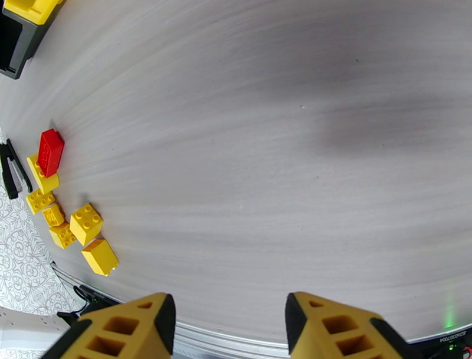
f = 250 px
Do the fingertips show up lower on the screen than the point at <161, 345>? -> No.
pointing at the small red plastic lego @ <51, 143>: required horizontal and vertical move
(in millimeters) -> Left by 221 mm; up by 20 mm.
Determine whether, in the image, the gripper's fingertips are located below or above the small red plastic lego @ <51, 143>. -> Below.
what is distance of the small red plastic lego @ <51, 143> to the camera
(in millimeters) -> Roughly 232 mm.
